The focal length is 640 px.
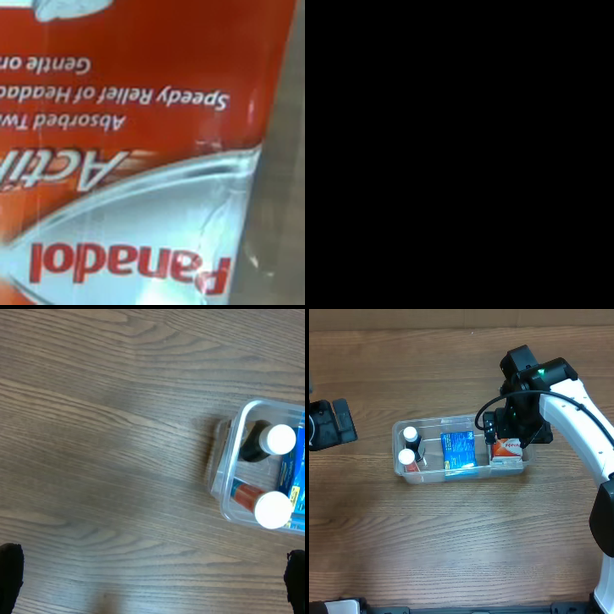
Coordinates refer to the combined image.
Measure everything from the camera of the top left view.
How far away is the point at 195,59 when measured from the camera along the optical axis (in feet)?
0.449

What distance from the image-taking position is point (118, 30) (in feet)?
0.431

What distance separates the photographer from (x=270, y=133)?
19.4 cm

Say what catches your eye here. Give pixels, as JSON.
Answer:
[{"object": "red box", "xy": [69, 164]}]

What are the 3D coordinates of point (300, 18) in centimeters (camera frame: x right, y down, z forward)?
(3.8, -3.6, 18.2)

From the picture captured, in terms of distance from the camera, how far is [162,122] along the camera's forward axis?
14.1cm

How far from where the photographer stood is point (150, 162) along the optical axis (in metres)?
0.144

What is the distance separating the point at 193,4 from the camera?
0.132 metres

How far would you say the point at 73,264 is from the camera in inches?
5.91

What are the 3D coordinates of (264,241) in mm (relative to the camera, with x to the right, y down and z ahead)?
(32, 27, 208)

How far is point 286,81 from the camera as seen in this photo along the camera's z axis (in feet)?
0.619
